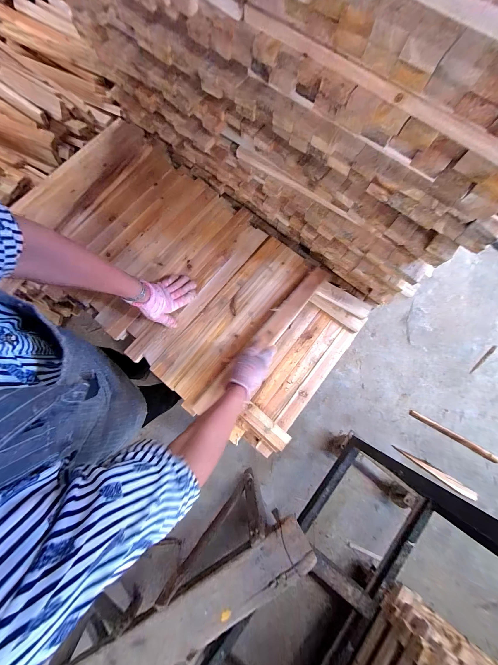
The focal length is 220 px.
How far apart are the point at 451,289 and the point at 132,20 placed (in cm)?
173.6

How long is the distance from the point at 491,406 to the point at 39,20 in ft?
8.750

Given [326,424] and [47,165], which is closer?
[47,165]

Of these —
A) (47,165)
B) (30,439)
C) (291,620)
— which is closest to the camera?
(30,439)

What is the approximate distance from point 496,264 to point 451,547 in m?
1.593

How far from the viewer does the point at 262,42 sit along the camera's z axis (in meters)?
0.348

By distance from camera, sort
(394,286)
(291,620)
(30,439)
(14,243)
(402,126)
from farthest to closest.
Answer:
1. (291,620)
2. (394,286)
3. (402,126)
4. (14,243)
5. (30,439)

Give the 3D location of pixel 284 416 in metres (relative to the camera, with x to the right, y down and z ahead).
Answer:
(0.099, 0.232, 0.618)

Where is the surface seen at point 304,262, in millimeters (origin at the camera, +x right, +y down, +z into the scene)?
(159, -202, 642)

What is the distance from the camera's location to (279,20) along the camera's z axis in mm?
322

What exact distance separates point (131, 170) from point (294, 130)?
0.560m

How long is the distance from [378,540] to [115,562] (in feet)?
4.637

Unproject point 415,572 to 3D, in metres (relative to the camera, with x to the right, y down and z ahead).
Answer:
(0.883, 1.274, 1.185)

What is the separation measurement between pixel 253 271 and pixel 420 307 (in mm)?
1203

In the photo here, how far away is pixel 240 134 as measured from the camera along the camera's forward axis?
1.686 feet

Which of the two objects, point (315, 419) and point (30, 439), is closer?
point (30, 439)

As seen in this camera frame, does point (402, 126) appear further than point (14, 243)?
Yes

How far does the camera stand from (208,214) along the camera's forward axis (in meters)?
0.681

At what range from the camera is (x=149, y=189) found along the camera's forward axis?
0.691 m

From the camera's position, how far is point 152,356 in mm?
593

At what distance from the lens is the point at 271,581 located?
676 millimetres

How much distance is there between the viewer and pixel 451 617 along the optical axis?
100.6cm

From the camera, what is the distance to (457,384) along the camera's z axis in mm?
1248
